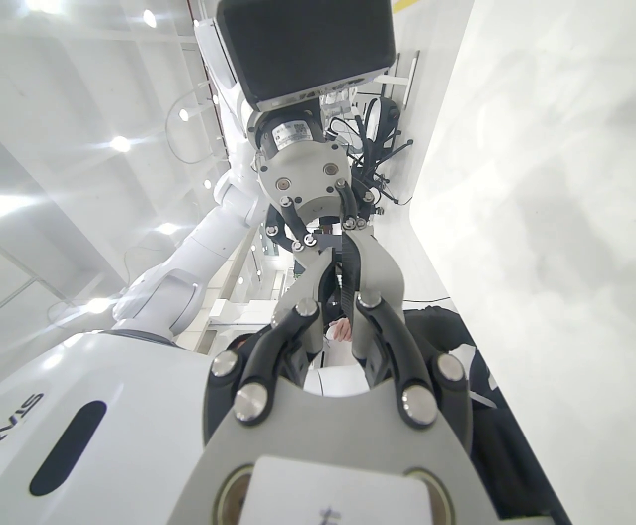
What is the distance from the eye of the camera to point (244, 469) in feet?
0.164

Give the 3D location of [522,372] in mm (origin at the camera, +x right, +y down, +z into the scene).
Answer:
(197, 135, 236)

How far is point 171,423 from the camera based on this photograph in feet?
0.877

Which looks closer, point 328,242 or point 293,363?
point 293,363

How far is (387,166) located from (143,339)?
3.001 metres

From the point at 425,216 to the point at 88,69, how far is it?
5.169 meters

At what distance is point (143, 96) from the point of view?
3857mm

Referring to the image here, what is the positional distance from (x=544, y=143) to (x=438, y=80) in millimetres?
2096

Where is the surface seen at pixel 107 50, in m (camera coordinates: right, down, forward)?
(-3.472, -2.948, 3.319)

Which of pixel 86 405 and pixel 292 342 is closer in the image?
pixel 292 342

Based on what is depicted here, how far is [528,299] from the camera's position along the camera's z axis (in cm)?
23.3

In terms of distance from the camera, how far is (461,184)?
35.2cm

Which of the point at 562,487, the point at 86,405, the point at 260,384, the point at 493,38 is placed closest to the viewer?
the point at 260,384

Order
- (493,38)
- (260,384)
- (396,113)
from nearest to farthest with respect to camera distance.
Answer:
(260,384)
(493,38)
(396,113)

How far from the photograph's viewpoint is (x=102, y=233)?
344.6 cm

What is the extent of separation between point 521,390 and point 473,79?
1.373 ft

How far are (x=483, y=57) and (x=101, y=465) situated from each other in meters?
0.682

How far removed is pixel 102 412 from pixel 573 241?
0.515 metres

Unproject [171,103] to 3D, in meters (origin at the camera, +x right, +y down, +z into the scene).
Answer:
(-3.253, -2.787, 4.355)

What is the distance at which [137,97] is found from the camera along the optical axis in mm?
3772

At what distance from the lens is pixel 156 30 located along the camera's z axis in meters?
3.998

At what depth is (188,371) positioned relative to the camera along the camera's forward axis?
1.048 ft

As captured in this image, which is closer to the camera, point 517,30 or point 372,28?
point 372,28
